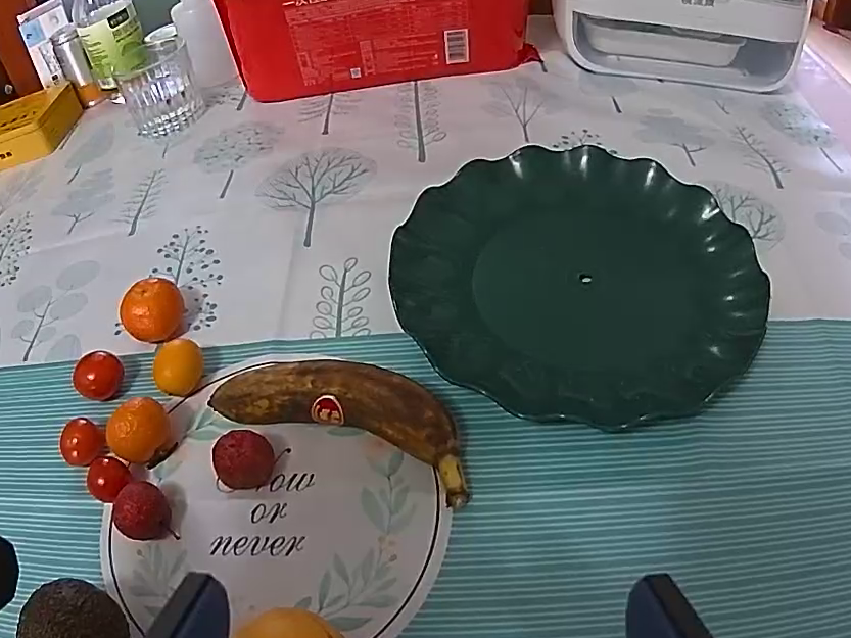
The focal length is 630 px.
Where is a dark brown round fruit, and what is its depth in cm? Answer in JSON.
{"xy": [246, 459], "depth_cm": 31.9}
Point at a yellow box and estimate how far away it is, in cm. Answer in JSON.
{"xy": [18, 133], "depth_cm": 55.7}
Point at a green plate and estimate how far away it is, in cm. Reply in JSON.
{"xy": [575, 284], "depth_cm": 38.5}
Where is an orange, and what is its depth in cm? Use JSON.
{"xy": [149, 312], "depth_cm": 38.1}
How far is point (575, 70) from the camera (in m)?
0.55
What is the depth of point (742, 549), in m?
0.29
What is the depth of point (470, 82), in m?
0.55
